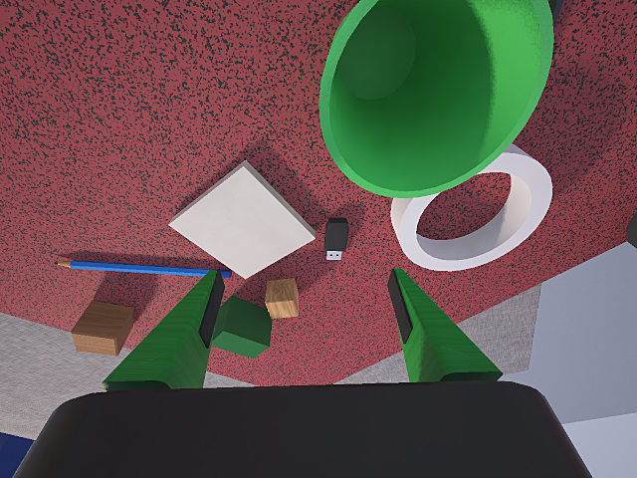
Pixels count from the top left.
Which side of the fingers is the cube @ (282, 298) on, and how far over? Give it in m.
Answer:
Left by 0.024 meters
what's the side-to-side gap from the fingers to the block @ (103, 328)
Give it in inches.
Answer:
Left by 7.4 inches
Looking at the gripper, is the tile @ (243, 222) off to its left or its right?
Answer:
Left
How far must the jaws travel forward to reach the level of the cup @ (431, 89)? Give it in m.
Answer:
~0.062 meters
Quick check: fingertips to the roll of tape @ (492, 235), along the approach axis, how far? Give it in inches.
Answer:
~3.2 inches
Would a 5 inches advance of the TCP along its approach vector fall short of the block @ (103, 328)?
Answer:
Nope
